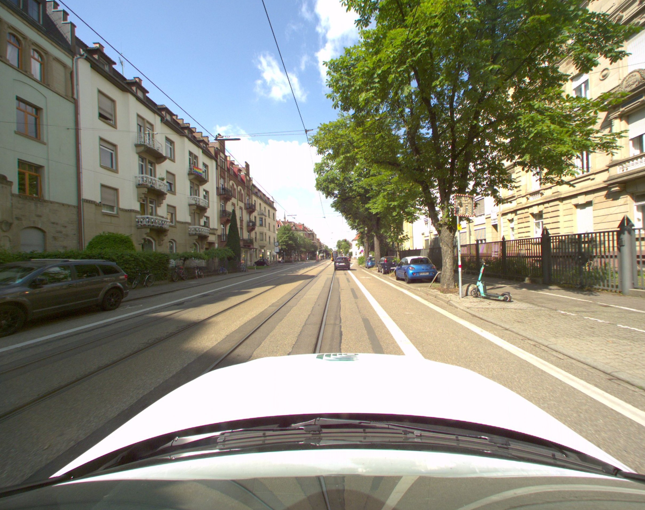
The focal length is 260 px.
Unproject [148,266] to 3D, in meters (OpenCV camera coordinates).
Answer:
(-10.34, 0.67, 15.99)

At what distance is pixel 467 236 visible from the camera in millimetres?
28261

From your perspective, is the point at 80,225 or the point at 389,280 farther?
the point at 80,225

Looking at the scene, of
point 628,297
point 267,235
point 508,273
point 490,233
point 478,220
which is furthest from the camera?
point 267,235

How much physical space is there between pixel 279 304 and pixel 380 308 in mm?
3258

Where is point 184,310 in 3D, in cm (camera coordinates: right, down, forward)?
(-421, 168, 815)

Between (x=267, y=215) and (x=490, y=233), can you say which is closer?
(x=490, y=233)

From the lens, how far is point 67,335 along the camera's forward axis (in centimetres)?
602

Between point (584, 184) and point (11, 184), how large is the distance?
30.1m

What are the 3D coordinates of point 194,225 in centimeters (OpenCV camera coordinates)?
(-1535, -349, 3203)

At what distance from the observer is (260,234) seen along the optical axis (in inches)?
2290

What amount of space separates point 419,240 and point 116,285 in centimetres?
4938

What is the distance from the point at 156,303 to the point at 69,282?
283 centimetres

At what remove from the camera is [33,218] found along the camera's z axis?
15.7m

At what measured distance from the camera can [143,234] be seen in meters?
23.0

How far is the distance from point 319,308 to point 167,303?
6066 millimetres

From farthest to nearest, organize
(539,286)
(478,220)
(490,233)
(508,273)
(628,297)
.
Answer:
(478,220), (490,233), (508,273), (539,286), (628,297)

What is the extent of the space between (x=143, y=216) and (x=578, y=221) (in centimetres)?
3177

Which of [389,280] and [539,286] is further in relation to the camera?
[389,280]

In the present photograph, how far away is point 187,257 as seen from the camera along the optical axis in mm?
23876

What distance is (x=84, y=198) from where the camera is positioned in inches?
731

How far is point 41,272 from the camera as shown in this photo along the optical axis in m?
7.08

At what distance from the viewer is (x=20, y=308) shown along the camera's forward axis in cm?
651
